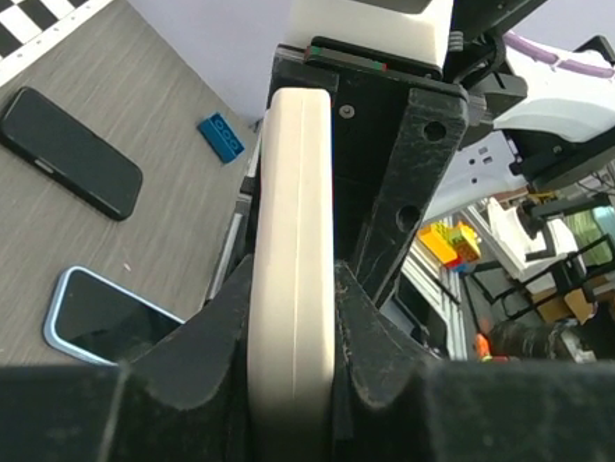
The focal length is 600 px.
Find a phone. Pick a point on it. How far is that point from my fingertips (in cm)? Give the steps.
Where the fingertips would meet: at (288, 261), depth ≈ 14.9 cm
Phone: at (41, 133), depth ≈ 56.6 cm
Ahead = object depth - fingertip depth = 56.6 - 14.9 = 41.7 cm
Right of the fingertips ≈ -24.2 cm
Down from the fingertips ≈ -6.9 cm
Straight-line distance = √(ahead² + right² + down²) = √(41.7² + (-24.2)² + (-6.9)²) = 48.7 cm
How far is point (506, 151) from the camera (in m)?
0.559
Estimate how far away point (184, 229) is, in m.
0.683
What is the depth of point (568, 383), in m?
0.033
